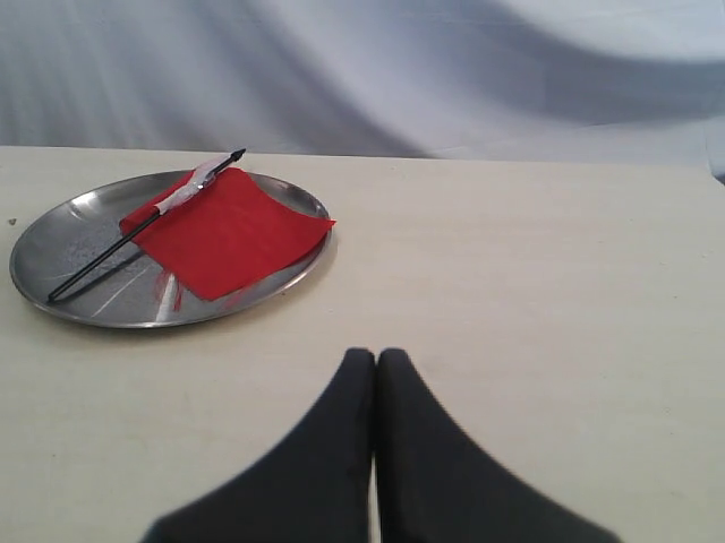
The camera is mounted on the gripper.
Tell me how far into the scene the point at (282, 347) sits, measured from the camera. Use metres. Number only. 0.390
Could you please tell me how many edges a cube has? Twelve edges
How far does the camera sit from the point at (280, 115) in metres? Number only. 1.119
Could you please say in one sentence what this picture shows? A round metal tray holding a red cloth and a dark, thin stick-like object sits on a pale tabletop, with dark gripper fingers at the bottom of the view.
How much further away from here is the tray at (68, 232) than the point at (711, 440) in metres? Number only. 0.174
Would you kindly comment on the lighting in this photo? The scene is evenly and fairly brightly lit.
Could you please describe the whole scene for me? A pale, light-coloured table fills most of the view, with a round silvery tray towards the left side. On the tray are a folded red cloth and a slim dark stick with a whitish section lying across it. Whitish, draped-looking material hangs behind the table, and dark gripper fingers reach in from the bottom edge.
